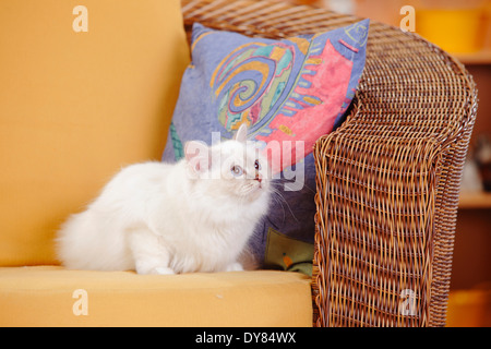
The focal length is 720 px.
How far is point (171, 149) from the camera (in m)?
1.234
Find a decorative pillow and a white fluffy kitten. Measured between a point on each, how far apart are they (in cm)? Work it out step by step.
Decorative pillow: pixel (272, 118), depth ≈ 110.0 cm
White fluffy kitten: pixel (172, 213), depth ≈ 106.8 cm
Gap in the image plane ≈ 20.7 cm
Depth gap = 110.0 − 106.8 = 3.2 cm
Straight-line distance = √(gap in the image plane² + depth gap²) = √(20.7² + 3.2²) = 20.9 cm
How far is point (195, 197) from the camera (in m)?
1.049
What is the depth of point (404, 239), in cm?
93.4
